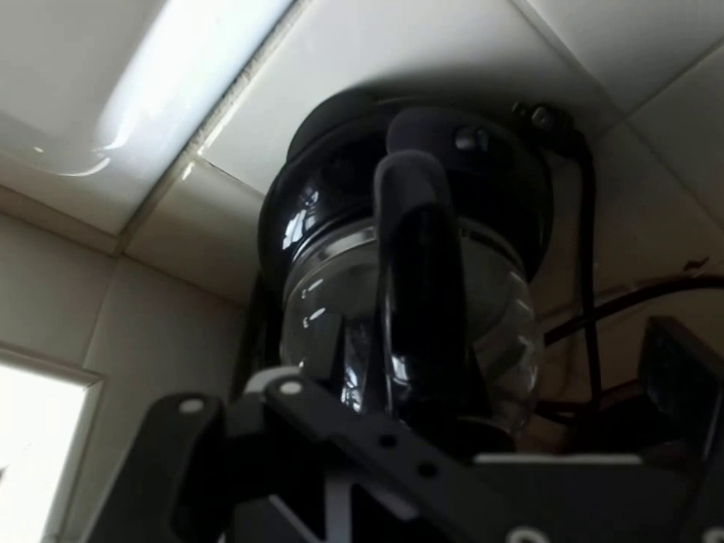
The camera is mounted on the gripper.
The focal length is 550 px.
Operator: Is point 717,237 at less than 700 mm from the camera?
Robot: Yes
Operator: I want to know how far point 717,237 is from point 182,225.
Robot: About 328 mm
Operator: What is the depth value of point 182,225?
Robot: About 320 mm
Operator: How far is point 562,122 from point 328,114?
Robot: About 109 mm
Operator: How far away does point 562,122 sit from the point where this was shot?
Robot: About 255 mm
